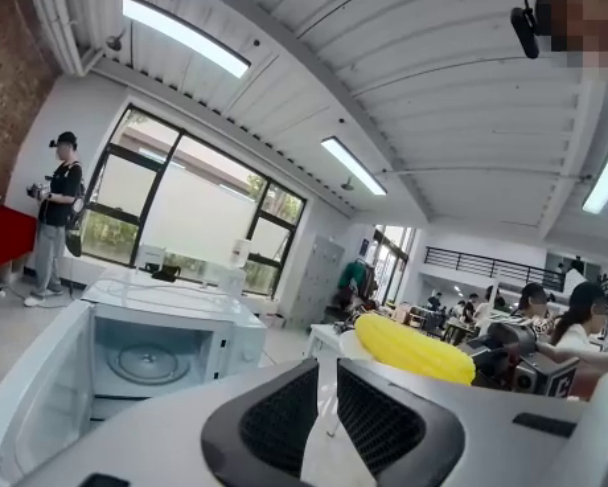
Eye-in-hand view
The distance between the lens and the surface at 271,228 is 404 cm.
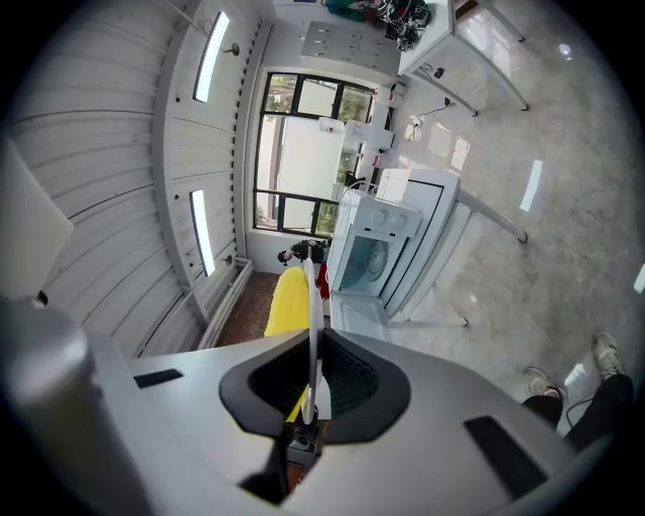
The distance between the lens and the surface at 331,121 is 207 cm.
